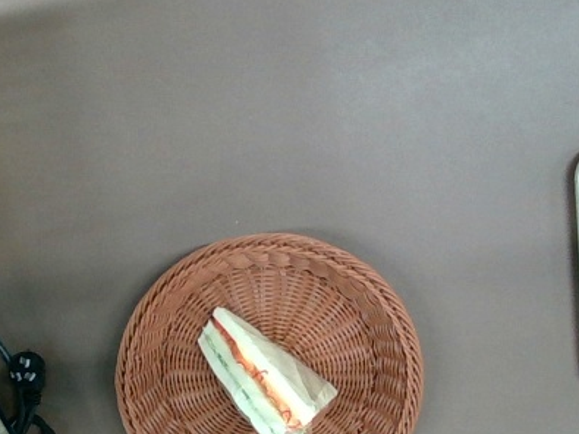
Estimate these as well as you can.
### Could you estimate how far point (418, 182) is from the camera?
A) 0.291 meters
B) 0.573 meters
B

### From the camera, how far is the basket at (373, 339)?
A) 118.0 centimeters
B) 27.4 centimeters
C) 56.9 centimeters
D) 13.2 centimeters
C

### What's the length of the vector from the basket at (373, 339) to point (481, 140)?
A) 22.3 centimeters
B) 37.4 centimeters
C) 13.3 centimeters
A

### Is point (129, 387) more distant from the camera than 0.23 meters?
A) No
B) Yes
B

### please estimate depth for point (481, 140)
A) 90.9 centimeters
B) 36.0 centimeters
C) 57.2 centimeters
C

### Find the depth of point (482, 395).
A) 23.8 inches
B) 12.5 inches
A

